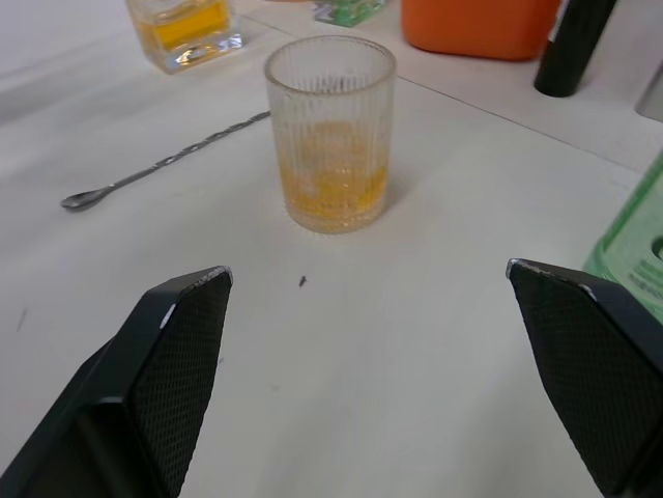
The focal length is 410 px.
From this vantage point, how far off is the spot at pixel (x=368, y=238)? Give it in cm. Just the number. 25.3
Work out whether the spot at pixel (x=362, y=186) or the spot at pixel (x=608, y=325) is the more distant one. spot at pixel (x=362, y=186)
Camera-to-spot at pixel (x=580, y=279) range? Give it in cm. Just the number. 7.8
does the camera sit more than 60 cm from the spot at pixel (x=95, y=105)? no
